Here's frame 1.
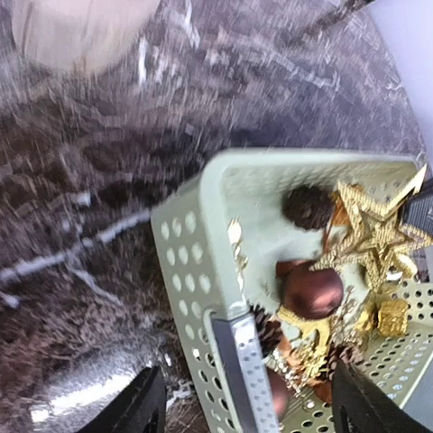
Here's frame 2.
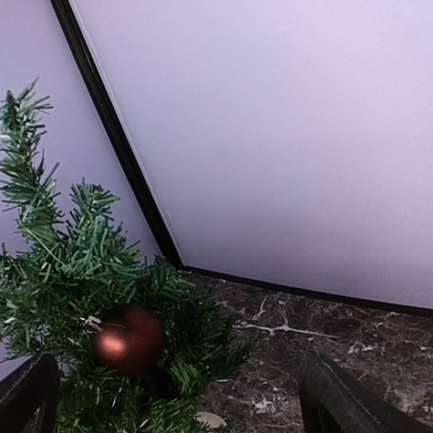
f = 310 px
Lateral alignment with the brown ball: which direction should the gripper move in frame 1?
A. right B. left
A.
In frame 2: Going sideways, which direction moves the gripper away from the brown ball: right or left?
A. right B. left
A.
